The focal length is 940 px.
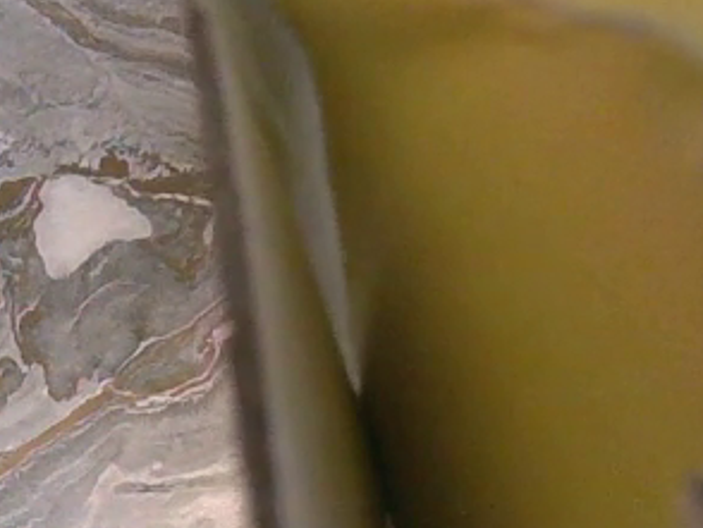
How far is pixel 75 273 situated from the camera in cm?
18.7

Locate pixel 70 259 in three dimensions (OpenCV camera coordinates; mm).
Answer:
(-54, -1, 186)

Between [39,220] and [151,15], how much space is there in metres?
0.046

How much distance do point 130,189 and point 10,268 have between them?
0.088ft

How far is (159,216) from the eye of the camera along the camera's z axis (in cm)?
19.4

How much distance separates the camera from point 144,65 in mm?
190

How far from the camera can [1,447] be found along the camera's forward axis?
0.600ft

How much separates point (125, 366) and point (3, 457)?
0.028 metres

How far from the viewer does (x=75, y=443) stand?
189 millimetres

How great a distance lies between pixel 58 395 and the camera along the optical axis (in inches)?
7.36

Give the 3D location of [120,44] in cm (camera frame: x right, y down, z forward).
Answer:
(-4.4, -4.2, 18.8)

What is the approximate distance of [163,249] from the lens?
194mm

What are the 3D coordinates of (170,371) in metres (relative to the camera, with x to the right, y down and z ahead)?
(-0.037, 0.022, 0.197)

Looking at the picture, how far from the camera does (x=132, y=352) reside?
0.193 meters

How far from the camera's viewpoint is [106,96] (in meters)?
0.188
